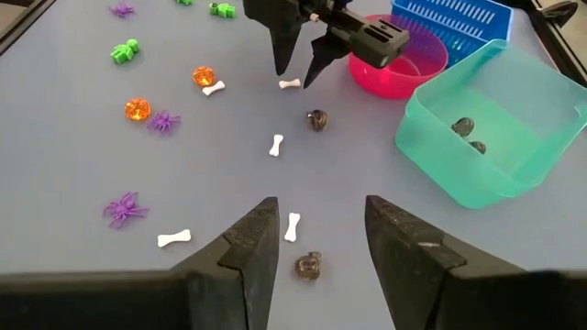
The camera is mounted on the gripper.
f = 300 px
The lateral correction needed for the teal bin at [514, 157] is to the right.
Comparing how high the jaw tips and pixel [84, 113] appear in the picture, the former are lower.
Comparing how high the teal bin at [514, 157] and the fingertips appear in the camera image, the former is higher.
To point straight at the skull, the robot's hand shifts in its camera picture down.
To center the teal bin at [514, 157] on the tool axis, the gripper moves 24 centimeters right and 5 centimeters down.
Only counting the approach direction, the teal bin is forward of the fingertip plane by 22 centimeters.
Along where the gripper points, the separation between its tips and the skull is 9 centimeters.
